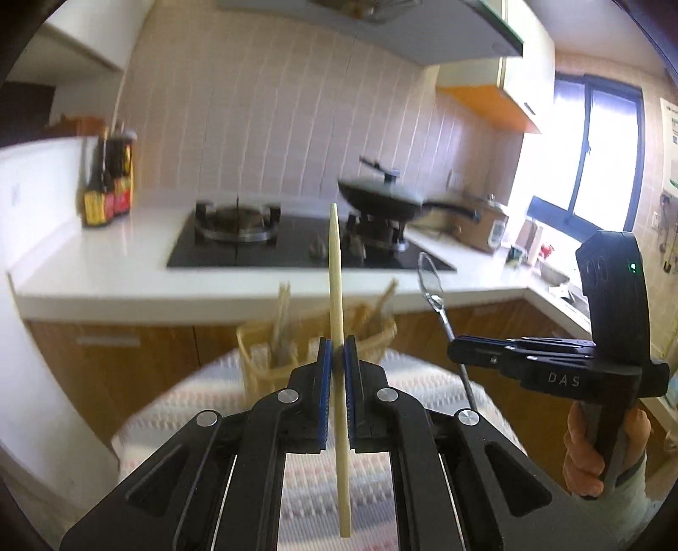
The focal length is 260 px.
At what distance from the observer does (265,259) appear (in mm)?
510

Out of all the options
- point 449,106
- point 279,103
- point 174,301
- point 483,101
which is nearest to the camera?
point 174,301

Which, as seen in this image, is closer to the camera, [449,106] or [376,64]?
[376,64]

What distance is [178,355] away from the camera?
0.391 metres

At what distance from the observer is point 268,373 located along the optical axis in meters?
0.227

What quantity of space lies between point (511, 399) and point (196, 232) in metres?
1.296

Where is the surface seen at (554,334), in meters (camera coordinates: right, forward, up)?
(0.795, 0.703, -0.197)

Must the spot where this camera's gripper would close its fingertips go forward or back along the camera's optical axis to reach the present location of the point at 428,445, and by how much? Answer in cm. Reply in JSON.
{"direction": "back", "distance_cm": 8.0}

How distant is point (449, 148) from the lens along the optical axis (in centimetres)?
109.2

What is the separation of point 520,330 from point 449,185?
797mm

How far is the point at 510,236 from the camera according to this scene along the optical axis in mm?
1239

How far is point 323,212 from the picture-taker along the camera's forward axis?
3.267 ft

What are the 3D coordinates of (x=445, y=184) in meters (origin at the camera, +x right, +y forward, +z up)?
(0.548, 1.193, 0.496)

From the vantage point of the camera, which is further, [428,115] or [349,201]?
[428,115]

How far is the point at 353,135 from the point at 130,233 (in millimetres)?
843

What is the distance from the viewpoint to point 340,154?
929 millimetres

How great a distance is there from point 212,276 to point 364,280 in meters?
0.292

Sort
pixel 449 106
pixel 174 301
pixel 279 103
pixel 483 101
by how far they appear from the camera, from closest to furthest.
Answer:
pixel 174 301, pixel 279 103, pixel 483 101, pixel 449 106

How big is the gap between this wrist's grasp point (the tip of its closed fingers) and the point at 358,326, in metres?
0.246

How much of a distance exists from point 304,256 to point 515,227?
128.4 centimetres

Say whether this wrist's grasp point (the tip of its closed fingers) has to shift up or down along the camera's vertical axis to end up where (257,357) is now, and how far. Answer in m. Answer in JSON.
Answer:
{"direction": "down", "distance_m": 0.055}

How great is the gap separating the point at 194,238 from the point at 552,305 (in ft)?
3.711

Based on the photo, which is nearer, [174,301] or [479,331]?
[174,301]

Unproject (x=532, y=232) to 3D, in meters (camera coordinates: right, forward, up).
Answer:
(1.009, 1.066, 0.256)

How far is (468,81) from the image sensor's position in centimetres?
73.5

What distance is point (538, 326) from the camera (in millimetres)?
769

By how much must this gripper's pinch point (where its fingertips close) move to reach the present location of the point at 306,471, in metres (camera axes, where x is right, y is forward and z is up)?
(-0.042, 0.134, -0.206)
